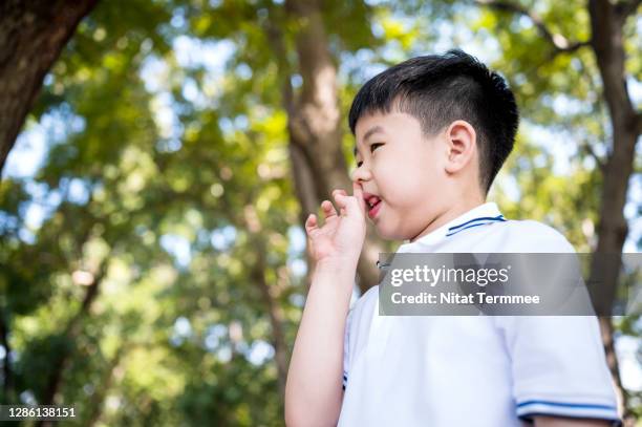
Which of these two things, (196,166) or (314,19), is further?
(196,166)

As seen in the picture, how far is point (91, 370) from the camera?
11.7 metres

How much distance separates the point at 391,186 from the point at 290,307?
1265 cm

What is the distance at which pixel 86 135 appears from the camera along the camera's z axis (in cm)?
880

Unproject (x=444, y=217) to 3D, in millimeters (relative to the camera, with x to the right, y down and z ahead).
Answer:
(260, 9, 1440)

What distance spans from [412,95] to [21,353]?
10341mm

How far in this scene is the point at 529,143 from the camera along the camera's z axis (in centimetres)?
1173

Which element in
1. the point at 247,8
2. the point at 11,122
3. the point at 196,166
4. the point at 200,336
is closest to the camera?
the point at 11,122

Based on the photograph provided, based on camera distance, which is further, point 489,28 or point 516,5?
point 489,28

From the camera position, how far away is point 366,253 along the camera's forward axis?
183 inches

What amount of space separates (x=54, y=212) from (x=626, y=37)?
8.61 metres

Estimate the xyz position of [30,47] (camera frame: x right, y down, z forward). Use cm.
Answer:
(-113, -64, 265)

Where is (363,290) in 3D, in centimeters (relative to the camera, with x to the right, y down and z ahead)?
(31, 55, 494)

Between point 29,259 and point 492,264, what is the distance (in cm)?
935

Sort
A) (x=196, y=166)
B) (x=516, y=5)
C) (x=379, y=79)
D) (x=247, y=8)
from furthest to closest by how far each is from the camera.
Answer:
(x=196, y=166), (x=516, y=5), (x=247, y=8), (x=379, y=79)

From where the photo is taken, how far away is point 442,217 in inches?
56.7

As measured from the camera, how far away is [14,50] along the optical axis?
2.62m

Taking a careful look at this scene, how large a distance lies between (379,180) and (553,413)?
0.61 m

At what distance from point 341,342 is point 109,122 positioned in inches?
313

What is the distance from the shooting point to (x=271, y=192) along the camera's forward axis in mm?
12406

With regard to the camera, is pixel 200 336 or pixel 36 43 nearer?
pixel 36 43

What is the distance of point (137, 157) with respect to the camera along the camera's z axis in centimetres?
1273

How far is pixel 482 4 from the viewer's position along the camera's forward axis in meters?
6.39
